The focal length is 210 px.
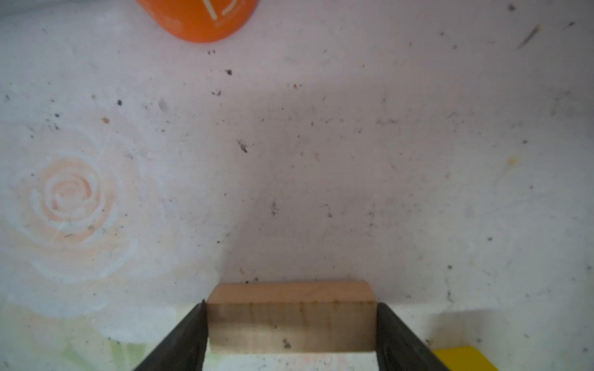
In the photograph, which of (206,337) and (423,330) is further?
(423,330)

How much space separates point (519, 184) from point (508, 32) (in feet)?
0.21

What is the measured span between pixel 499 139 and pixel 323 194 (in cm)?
8.5

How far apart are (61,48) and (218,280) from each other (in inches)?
4.73

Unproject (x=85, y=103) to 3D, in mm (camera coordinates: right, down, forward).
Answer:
(-93, -39, 94)

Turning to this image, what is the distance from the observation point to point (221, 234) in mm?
102

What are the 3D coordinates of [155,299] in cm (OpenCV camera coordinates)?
(-7.0, 5.0, 10.7)

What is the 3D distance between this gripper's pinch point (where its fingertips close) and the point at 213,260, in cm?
4.4

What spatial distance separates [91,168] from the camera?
0.322 feet

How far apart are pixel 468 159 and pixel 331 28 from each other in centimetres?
8.4

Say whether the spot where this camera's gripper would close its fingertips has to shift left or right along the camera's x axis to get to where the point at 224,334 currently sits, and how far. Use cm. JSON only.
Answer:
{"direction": "left", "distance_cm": 2.8}

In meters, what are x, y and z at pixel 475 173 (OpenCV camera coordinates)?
(0.088, -0.010, 0.099)

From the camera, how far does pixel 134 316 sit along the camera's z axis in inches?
4.27

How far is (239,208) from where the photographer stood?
0.10m

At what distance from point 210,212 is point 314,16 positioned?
0.10 meters

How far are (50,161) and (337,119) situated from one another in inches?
5.32

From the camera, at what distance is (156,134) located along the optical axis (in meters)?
0.10

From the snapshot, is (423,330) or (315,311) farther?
(423,330)

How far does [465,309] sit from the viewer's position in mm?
108

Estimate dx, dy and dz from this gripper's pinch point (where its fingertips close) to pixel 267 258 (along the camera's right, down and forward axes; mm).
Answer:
(-11, -21, 10)

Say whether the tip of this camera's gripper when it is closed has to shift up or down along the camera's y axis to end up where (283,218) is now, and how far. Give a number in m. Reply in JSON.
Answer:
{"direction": "up", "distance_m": 0.040}

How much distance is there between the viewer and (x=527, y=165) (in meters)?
0.10

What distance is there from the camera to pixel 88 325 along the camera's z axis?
109mm

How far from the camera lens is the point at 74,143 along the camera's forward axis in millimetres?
97
